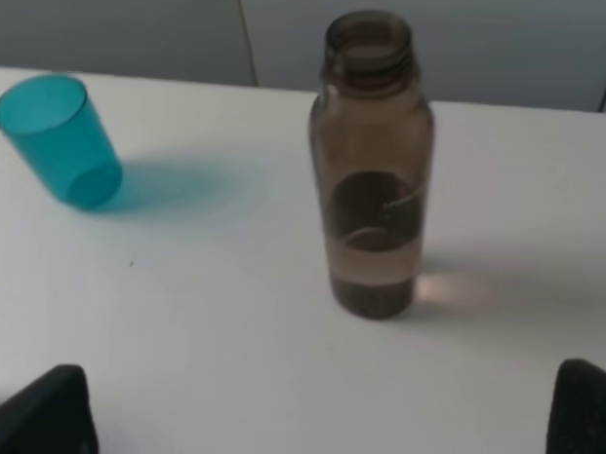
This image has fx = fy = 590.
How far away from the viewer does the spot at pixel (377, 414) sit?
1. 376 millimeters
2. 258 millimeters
1.
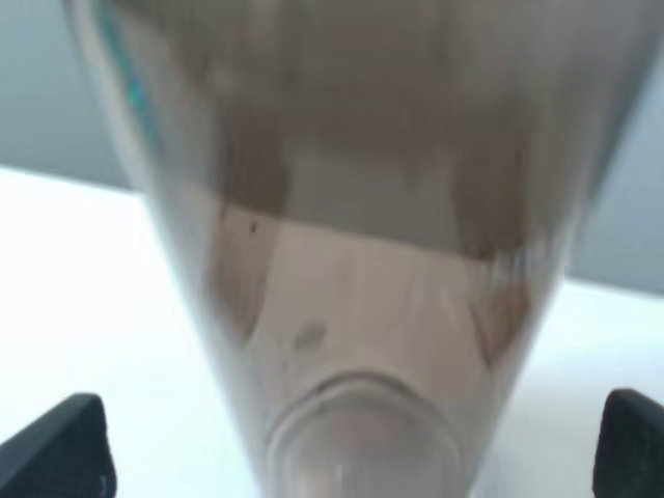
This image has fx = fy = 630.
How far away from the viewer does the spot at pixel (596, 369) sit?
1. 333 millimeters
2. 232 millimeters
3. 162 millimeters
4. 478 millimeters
2.
